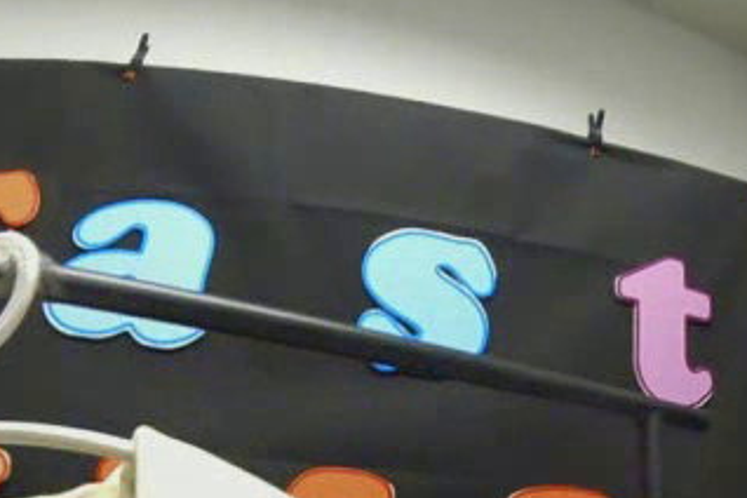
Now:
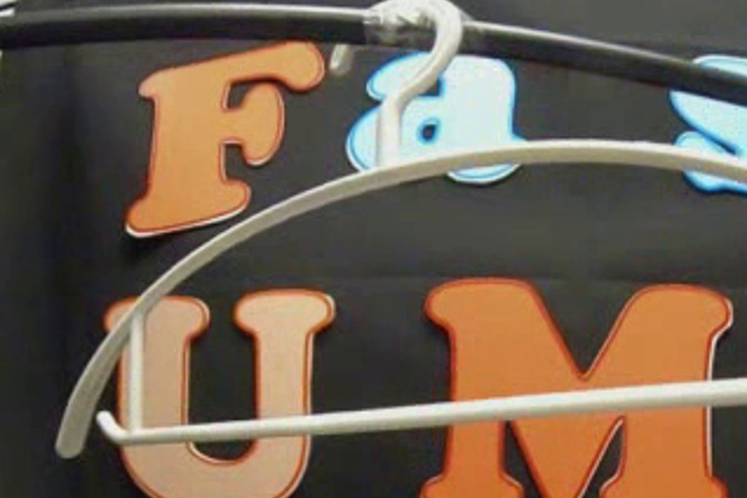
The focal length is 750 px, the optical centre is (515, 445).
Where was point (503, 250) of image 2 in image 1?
[178, 420]
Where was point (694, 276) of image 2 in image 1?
[359, 458]
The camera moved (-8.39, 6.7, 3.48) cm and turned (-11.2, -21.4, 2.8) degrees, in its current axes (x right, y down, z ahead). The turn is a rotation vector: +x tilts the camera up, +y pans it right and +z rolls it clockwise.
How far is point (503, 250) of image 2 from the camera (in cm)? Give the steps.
In image 1: (178, 420)
Lens distortion: too large to triangulate
Depth by eye ≈ 91.4 cm
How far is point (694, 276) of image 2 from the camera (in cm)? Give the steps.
In image 1: (359, 458)
Lens distortion: too large to triangulate
Depth by eye ≈ 91.8 cm
